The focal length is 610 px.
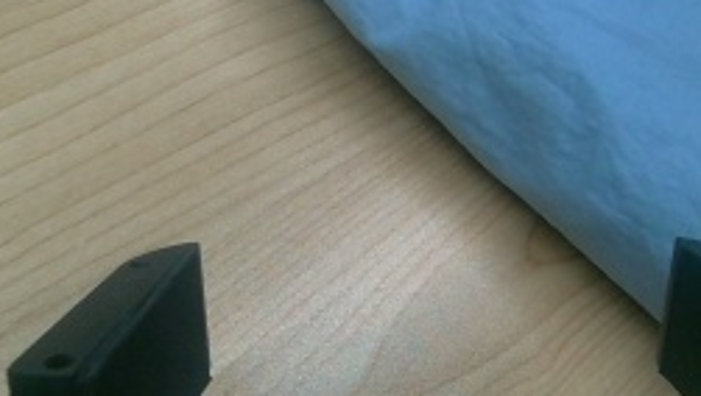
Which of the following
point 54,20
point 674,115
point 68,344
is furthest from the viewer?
point 54,20

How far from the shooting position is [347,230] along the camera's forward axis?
14.2 centimetres

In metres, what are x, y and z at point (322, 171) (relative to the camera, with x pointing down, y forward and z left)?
(-0.006, 0.150, 0.007)

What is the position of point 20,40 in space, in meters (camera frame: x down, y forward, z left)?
(-0.041, 0.163, 0.085)

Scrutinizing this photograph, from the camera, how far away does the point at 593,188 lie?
12.5 centimetres

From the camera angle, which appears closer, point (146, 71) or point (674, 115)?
point (674, 115)

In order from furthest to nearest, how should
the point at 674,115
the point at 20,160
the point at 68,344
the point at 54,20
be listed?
the point at 54,20
the point at 20,160
the point at 674,115
the point at 68,344

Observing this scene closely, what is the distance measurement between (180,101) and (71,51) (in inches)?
1.29

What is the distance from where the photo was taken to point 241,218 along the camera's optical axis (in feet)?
0.464

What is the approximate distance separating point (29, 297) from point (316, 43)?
96 mm

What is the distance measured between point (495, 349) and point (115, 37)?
12.6 centimetres

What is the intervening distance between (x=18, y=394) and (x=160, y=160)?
0.090 meters

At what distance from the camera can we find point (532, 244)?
144 millimetres

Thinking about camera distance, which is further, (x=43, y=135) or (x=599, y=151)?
(x=43, y=135)

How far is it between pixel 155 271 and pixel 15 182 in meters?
0.075

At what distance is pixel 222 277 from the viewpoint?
5.26 inches

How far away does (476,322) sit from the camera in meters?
0.133

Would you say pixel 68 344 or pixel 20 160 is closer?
pixel 68 344

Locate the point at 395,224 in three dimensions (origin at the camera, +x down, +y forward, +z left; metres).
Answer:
(0.006, 0.144, -0.011)

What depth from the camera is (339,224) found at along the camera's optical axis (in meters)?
0.143

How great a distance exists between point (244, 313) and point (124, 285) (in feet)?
0.164

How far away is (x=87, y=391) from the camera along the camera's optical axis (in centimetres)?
6.3

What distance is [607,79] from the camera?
12.6cm
